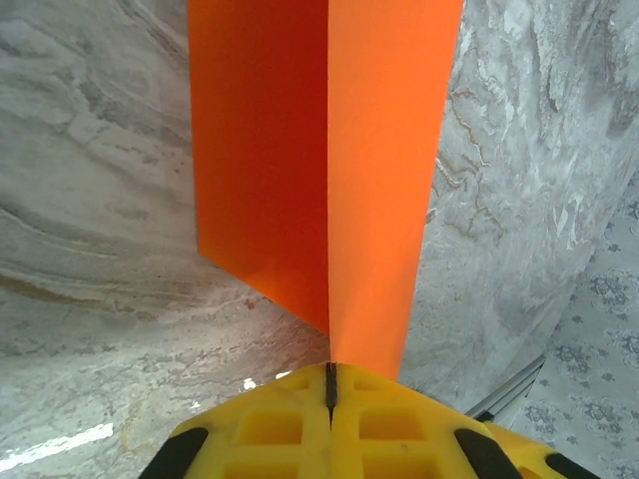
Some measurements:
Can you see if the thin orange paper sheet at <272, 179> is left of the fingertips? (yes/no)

yes

